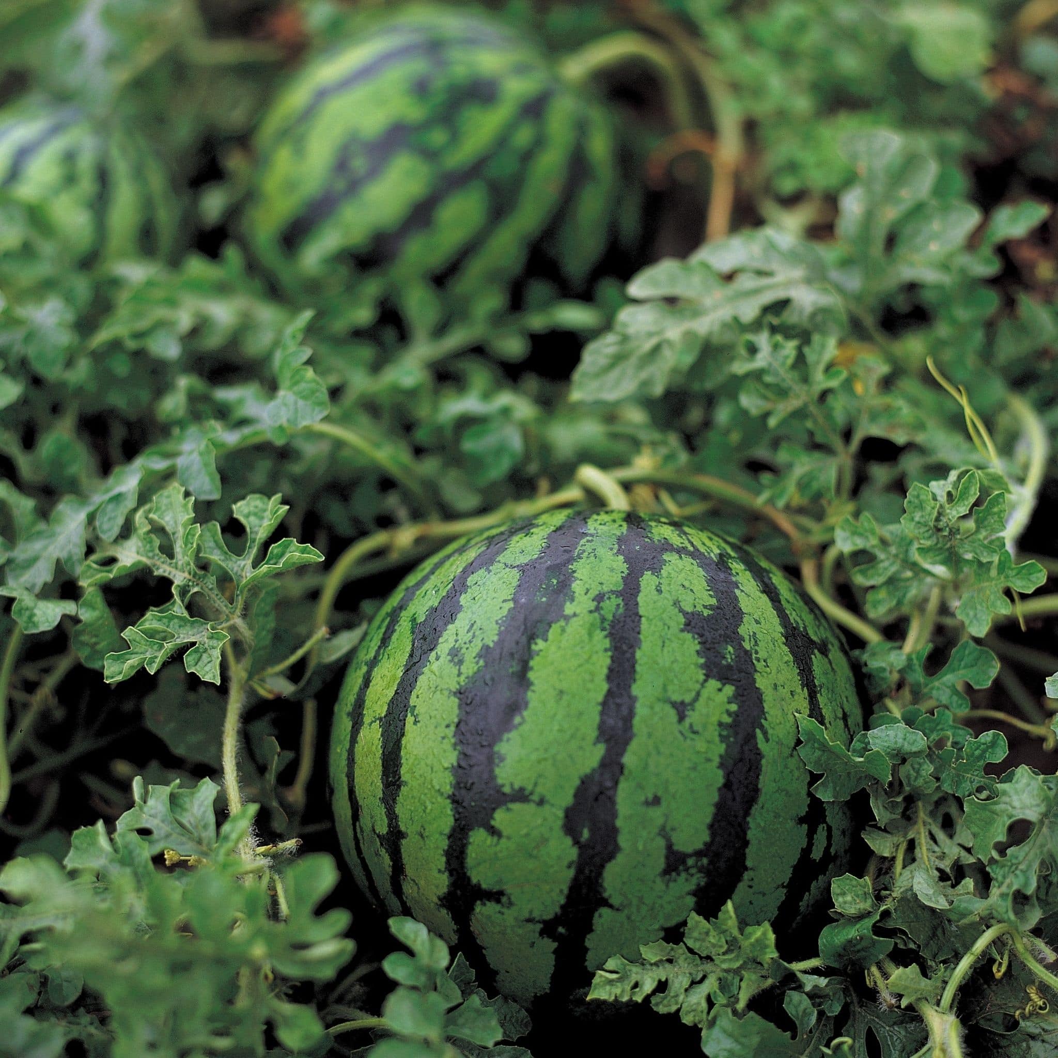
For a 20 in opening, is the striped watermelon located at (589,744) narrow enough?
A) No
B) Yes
B
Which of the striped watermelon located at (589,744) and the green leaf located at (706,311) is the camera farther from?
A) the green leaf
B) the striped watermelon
A
